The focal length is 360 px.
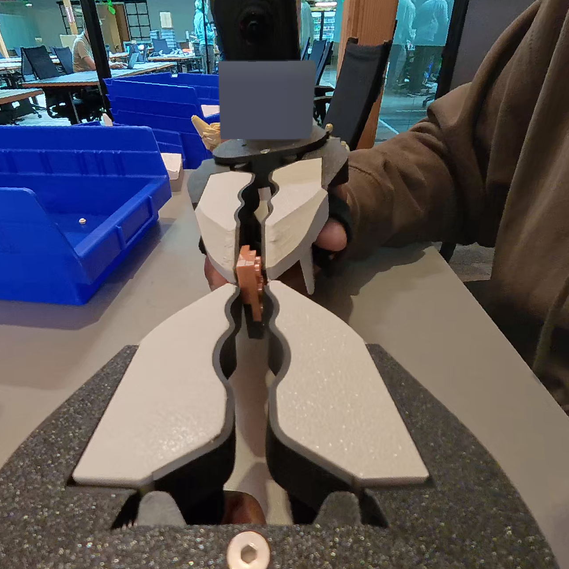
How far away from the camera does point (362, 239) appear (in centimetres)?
33.4

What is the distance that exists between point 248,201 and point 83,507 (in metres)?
0.162

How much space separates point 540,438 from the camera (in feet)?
0.667

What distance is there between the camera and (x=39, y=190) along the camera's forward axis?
43.4 centimetres

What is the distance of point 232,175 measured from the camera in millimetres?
207

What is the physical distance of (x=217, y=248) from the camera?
0.503ft

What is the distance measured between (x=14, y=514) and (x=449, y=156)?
389mm

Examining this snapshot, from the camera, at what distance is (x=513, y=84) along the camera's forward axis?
0.966 feet

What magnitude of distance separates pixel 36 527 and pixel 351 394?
0.063m

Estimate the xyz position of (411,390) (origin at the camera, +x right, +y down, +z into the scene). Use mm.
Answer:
(28, 25, 82)

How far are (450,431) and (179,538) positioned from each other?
0.055 m

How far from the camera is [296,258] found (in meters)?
0.154

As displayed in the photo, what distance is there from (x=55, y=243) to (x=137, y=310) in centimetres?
7.8

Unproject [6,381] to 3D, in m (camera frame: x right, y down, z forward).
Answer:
(-0.186, 0.065, 0.215)

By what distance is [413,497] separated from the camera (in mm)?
60

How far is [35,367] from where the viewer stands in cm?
22.6

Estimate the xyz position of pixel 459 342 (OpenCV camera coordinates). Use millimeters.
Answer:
(124, 44, 268)
